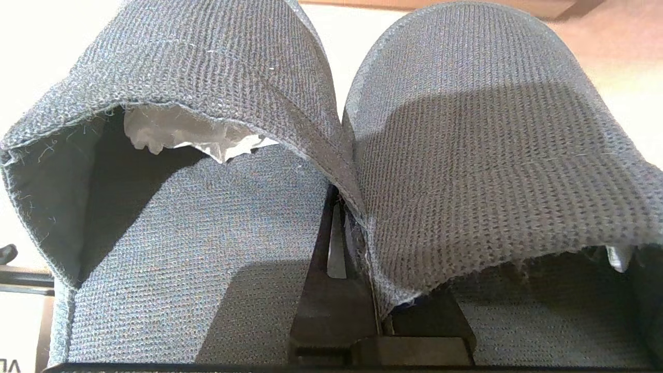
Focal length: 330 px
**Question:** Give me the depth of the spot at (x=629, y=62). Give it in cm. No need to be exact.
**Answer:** 56 cm

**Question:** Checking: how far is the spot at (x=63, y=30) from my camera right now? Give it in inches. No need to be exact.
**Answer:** 22 in

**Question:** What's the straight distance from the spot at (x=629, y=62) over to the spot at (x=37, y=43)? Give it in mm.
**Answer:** 1009 mm

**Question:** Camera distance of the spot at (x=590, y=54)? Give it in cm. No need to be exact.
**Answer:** 56 cm

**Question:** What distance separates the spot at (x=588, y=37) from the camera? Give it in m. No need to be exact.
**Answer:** 0.56 m

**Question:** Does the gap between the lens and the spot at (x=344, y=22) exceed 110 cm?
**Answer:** no

